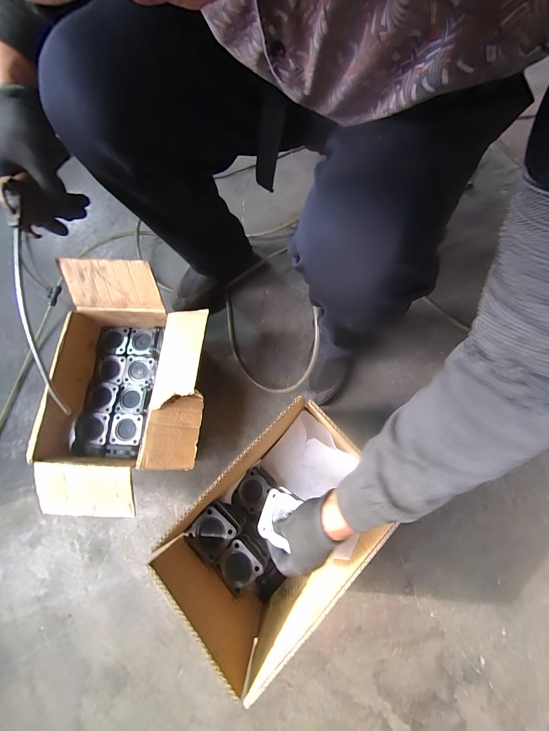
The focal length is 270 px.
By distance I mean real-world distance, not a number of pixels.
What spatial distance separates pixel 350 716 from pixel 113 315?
37.22 inches

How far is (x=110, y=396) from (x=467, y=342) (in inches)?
26.73

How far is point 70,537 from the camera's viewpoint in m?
0.62

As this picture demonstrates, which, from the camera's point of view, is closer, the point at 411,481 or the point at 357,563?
the point at 411,481

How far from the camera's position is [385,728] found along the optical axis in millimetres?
513

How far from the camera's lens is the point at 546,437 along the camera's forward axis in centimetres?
18.6

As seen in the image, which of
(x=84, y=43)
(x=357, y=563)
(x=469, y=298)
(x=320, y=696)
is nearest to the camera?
(x=84, y=43)

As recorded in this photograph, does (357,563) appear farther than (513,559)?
No

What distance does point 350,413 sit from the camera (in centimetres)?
66.1

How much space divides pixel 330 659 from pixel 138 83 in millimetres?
962

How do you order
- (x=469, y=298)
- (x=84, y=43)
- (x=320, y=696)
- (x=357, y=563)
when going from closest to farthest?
(x=84, y=43)
(x=357, y=563)
(x=320, y=696)
(x=469, y=298)

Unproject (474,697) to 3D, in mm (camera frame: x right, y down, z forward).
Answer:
(393, 652, 522)

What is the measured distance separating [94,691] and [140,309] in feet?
2.61

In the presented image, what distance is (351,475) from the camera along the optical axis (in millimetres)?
305

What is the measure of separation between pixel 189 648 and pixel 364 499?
0.60 meters

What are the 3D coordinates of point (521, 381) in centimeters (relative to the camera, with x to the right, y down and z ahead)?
(17.1, 1.1, 18.5)

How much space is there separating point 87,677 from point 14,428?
56.7cm

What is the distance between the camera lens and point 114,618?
579mm

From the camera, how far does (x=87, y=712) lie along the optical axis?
1.786ft

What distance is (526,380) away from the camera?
0.18 meters

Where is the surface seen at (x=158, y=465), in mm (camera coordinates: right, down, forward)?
(-222, 191, 510)

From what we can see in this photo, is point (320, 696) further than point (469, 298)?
No

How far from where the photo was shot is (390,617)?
56.2 cm
